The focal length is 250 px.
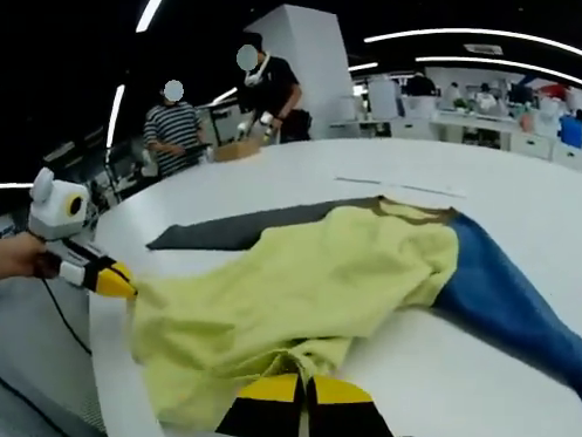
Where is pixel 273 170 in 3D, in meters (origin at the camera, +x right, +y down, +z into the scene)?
(-0.058, -0.161, 0.819)

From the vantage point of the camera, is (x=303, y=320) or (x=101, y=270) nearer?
(x=303, y=320)

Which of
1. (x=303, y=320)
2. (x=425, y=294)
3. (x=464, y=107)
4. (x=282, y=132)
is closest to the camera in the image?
(x=303, y=320)

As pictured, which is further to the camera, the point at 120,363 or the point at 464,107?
the point at 464,107

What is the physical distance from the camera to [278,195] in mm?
552

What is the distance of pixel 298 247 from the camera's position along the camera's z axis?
0.285 metres

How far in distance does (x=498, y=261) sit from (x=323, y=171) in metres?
0.514

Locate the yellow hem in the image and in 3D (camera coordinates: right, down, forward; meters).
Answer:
(299,292), at (0.007, 0.065, 0.211)

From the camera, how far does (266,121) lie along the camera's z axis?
148.9 centimetres

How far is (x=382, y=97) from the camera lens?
2159mm

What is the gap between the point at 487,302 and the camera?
152 mm

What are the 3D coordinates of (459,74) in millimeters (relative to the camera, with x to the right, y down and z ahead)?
(3875, -3692, 4198)

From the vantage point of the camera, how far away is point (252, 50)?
1507mm

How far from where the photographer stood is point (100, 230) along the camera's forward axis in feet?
2.854

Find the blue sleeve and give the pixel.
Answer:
[534,321]

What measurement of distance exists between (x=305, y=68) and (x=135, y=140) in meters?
4.208

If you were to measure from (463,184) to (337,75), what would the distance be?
122.09 inches

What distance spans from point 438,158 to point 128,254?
845mm

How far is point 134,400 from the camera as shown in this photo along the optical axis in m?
0.146
